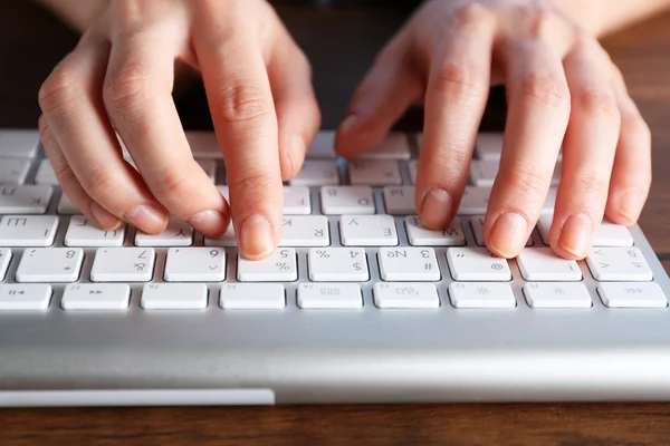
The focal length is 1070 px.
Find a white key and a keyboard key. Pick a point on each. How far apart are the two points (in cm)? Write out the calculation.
White key: at (96, 297), depth ≈ 26.9 cm
Keyboard key: at (547, 265), depth ≈ 28.8 cm
Offset across the image ≈ 11.8 cm
Depth offset = 28.8 - 26.9 = 1.9 cm
Distance = sqrt(offset across the image^2 + depth offset^2) = sqrt(11.8^2 + 1.9^2) = 12.0 cm
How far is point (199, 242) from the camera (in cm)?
29.5
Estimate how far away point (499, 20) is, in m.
0.351
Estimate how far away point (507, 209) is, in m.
0.298
